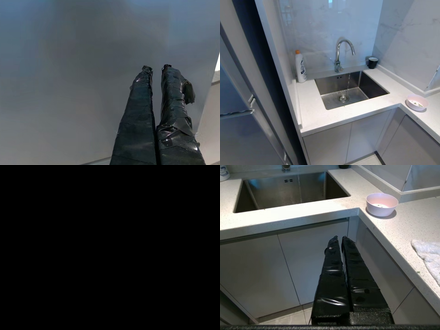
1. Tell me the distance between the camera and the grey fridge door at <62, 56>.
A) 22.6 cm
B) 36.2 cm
A
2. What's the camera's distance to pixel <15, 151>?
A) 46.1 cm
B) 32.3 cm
B
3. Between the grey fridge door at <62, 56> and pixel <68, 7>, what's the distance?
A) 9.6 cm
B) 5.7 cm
B
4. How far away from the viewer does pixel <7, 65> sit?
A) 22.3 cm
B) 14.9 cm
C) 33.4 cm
A
